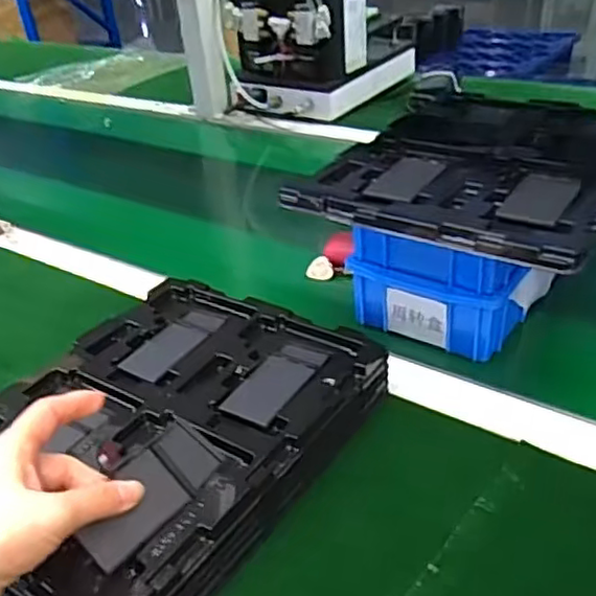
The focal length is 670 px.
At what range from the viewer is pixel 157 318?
54.3 cm

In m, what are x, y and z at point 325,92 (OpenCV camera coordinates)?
(0.041, -0.306, 1.046)

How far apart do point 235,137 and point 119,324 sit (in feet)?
2.189

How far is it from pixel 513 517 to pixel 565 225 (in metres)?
0.185

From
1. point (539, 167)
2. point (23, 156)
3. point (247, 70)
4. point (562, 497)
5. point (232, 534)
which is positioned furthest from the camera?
point (23, 156)

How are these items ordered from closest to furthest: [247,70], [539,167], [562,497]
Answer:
[562,497] < [539,167] < [247,70]

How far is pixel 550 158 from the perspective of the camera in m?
0.527

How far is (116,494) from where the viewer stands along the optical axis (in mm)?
348

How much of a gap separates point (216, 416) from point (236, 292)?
2.683ft

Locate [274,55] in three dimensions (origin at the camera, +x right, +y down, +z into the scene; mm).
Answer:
(-37, -371, 1079)

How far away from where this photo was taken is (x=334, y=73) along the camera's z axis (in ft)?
3.436

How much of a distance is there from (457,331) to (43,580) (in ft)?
1.141

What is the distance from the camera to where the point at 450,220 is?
0.452m

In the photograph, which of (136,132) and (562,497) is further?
(136,132)

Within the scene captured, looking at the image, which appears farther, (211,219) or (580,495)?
(211,219)

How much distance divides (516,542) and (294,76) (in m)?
0.857

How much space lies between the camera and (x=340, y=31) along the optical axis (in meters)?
1.025

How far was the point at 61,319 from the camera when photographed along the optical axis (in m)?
0.645

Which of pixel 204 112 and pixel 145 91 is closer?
pixel 204 112

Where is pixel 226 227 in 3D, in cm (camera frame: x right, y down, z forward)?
(-12.9, -12.5, 122.1)

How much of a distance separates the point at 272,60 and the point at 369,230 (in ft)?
2.059

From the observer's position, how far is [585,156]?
0.526m

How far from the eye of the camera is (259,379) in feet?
1.531
